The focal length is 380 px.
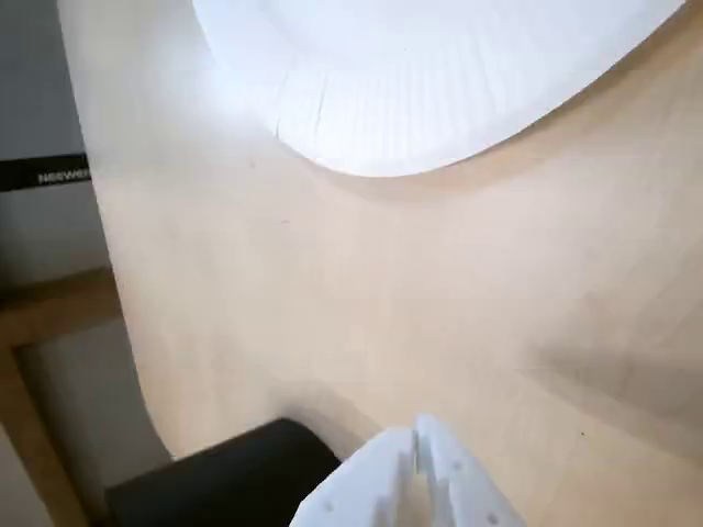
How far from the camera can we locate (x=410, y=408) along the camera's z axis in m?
0.153

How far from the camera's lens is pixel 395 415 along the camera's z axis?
0.159 metres
